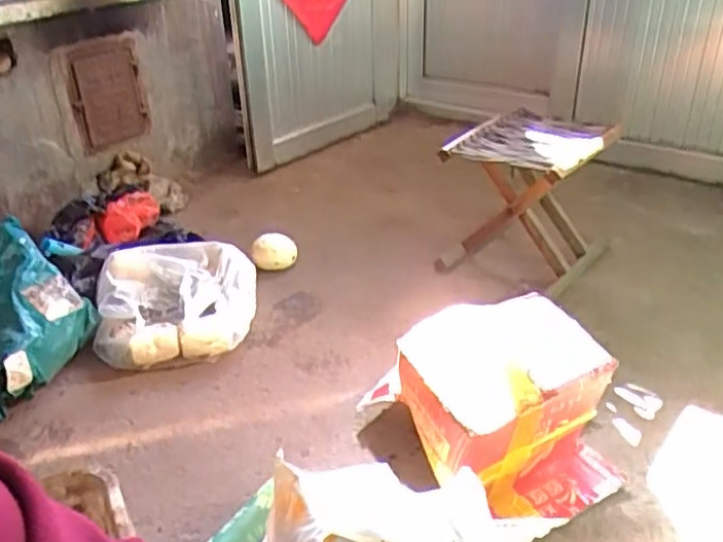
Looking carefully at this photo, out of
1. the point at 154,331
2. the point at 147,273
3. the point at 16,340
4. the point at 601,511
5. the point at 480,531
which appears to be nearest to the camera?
the point at 480,531

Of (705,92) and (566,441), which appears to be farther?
(705,92)

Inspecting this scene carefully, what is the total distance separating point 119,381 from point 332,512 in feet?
2.300

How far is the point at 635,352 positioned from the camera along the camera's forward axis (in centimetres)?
129.0

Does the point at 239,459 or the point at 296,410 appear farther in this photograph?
the point at 296,410

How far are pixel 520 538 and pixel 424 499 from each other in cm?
32.2

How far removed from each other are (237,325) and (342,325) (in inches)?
8.55

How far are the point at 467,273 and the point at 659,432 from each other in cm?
54.1

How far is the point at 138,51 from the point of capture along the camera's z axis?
1.953 m

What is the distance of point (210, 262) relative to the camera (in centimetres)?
147.0

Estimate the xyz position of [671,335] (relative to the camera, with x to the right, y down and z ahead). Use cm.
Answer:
(58.0, 12.1, 129.3)

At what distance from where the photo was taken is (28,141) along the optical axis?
5.719ft

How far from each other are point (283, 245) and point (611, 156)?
1.120 metres

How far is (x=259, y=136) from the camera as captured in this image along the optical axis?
1912mm

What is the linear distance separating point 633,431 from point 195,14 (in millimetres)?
1647

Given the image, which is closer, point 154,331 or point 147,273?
point 154,331

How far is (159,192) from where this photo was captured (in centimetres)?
195.3

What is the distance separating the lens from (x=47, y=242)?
1.459 meters

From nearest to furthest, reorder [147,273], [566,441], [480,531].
[480,531] → [566,441] → [147,273]

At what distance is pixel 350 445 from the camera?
107.2cm

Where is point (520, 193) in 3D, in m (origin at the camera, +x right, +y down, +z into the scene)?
(0.336, -0.163, 1.456)

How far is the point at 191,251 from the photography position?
1.510 m

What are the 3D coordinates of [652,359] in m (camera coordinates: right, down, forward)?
(0.538, 0.164, 1.277)
